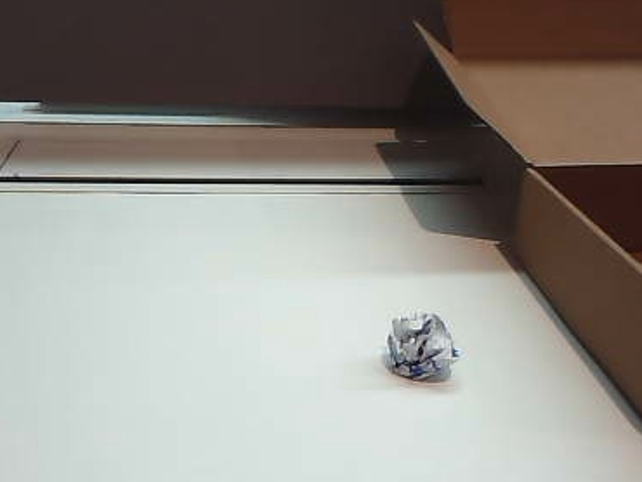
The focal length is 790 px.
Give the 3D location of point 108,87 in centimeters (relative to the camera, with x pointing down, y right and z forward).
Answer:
(-13.3, -18.4, 69.1)

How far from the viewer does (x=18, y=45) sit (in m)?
0.67

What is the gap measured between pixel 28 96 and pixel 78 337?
0.36 metres

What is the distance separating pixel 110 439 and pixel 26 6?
442 mm

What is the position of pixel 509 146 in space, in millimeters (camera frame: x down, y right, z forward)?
(-59, 117, 501)

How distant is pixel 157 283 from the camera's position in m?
0.46

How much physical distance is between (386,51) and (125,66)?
224 millimetres

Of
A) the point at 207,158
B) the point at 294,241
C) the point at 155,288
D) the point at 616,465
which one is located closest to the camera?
the point at 616,465

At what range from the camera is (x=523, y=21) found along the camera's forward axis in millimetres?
661

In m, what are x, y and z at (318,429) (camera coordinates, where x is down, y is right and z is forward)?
(0.085, -0.001, 0.349)

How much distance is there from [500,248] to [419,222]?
0.201 feet

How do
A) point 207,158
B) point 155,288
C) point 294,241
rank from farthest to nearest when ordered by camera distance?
1. point 207,158
2. point 294,241
3. point 155,288

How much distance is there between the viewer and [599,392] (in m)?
0.38

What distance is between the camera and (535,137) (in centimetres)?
54.9

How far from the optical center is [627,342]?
377 millimetres

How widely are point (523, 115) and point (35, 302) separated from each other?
0.36 m

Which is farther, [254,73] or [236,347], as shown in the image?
[254,73]

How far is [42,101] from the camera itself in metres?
0.69

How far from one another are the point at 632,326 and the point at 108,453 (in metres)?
0.24

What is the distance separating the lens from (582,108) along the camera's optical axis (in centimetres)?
58.8

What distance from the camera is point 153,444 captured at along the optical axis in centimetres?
33.5

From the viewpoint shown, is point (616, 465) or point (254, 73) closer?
point (616, 465)
